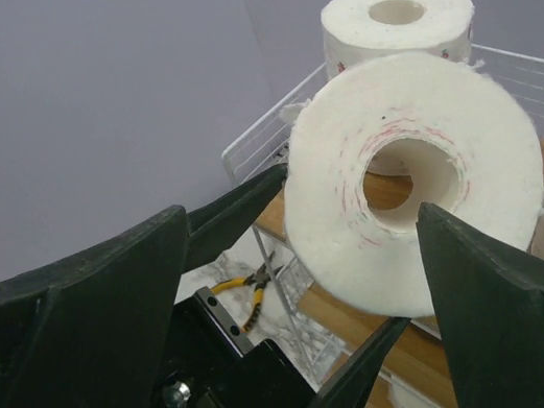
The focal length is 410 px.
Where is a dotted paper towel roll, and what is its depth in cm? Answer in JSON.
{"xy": [439, 116], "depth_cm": 17.0}
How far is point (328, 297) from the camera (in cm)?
44.1
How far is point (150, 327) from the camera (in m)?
0.113
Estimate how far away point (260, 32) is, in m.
0.837
